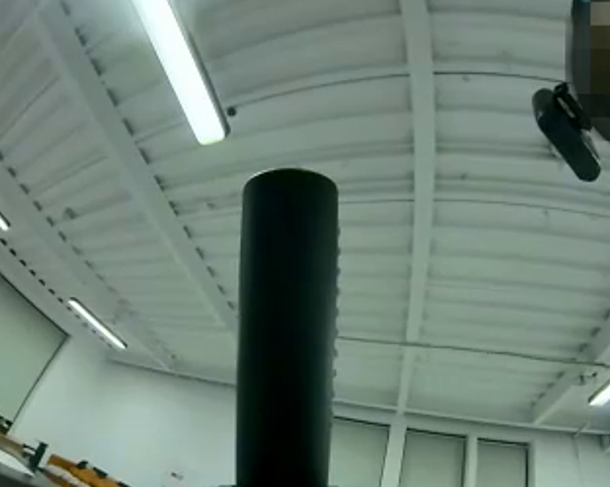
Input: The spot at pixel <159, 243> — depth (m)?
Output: 2.79 m from the camera.
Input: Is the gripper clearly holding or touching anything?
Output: No, no grasp is clearly visible
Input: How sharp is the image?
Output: Somewhat soft and low in detail
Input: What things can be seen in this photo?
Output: A dark upright cylinder, a white ceiling with beams and strip lights, windows, a dark object at the upper right, and some clutter at the lower left.
